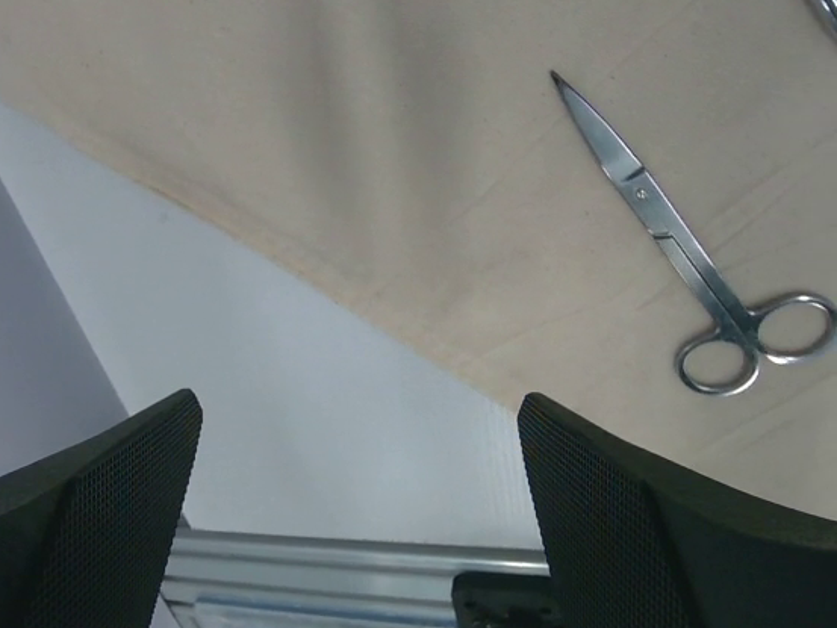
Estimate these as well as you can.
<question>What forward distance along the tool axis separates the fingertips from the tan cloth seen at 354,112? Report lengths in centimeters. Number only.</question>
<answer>10.0</answer>
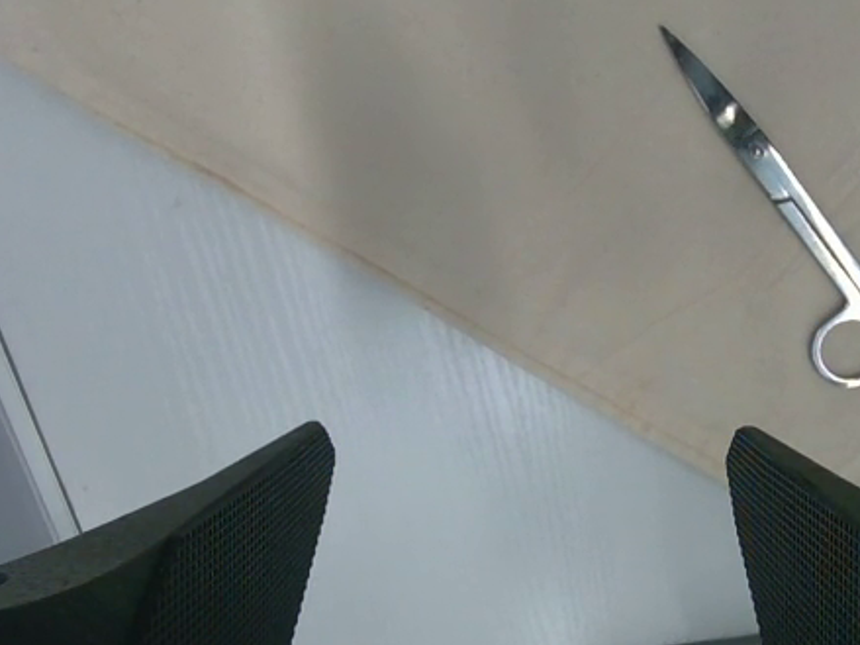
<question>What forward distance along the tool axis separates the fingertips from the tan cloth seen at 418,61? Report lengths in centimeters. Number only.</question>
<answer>12.9</answer>
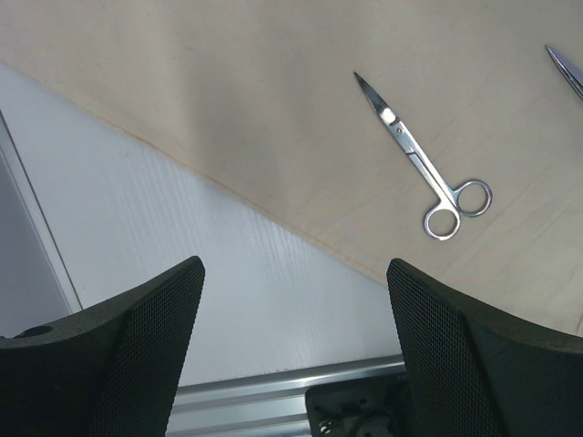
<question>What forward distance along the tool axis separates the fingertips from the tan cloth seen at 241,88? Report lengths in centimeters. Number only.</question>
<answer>12.8</answer>
